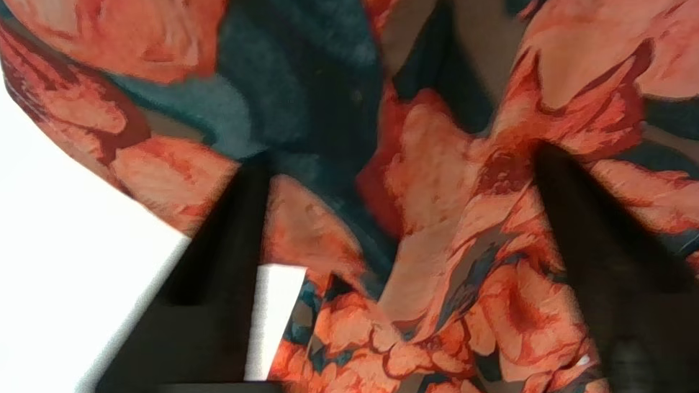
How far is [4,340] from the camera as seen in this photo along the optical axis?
0.47m

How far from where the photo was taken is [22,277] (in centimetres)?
50.1

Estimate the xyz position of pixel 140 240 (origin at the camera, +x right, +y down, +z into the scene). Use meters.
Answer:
(-0.236, 0.050, 0.534)

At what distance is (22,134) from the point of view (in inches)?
22.48

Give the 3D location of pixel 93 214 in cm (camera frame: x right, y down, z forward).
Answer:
(-29.3, 2.0, 54.2)

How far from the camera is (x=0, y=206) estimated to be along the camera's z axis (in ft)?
1.74

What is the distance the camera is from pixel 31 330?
0.48 m

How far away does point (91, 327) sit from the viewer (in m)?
0.48

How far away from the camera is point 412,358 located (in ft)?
1.43

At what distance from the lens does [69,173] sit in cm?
55.8

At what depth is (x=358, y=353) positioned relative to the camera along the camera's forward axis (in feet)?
1.44

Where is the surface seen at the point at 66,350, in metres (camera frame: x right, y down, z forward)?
(-0.281, 0.153, 0.472)

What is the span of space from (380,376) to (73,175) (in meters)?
0.42
